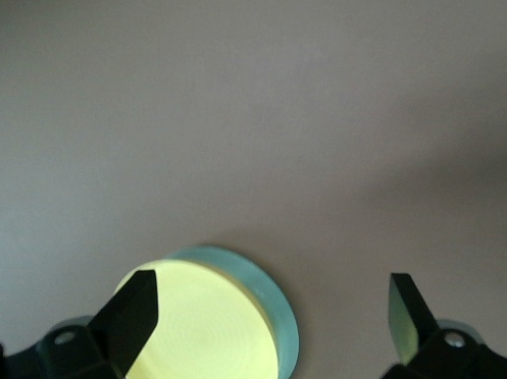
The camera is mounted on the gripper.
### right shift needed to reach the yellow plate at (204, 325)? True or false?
False.

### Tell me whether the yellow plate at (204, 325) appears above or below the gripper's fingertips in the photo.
Below.

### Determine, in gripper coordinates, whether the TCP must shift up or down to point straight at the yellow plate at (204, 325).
Down.

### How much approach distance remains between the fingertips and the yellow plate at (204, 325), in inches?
Approximately 7.6 inches.

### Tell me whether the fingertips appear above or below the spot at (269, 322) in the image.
Above.

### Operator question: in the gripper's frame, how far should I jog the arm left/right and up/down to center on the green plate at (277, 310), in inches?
Left by 0.5 inches / down by 5.0 inches.

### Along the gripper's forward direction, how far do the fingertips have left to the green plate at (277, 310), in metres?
Approximately 0.196 metres.

